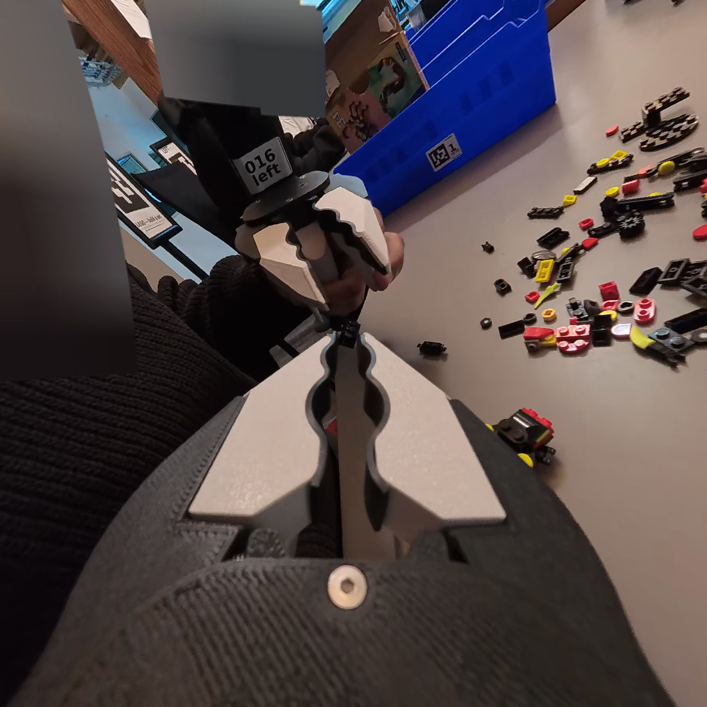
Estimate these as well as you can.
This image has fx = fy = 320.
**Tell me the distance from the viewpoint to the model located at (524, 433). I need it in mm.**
~151 mm.

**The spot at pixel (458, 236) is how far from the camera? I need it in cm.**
~34.9 cm.

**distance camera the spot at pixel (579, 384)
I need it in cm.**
~17.4 cm.

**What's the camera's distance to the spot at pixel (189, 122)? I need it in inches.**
~16.0 in.

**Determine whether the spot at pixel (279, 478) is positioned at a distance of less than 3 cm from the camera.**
Nope.

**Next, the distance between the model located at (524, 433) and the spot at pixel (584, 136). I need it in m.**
~0.332 m.

